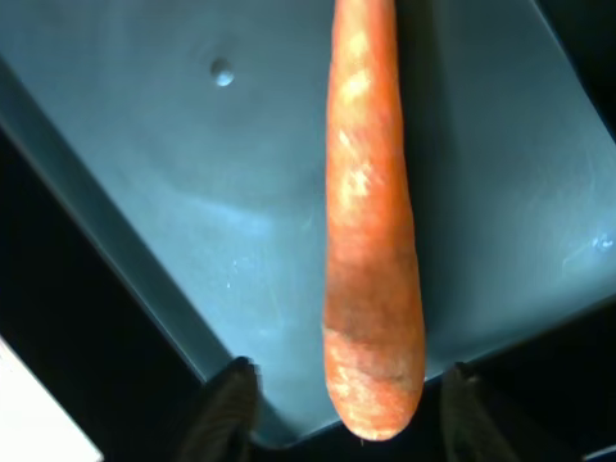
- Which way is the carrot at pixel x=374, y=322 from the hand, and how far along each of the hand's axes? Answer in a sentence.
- To land the fingertips on the carrot, translate the gripper 0.7 cm right, 0.2 cm up and 1.8 cm forward.
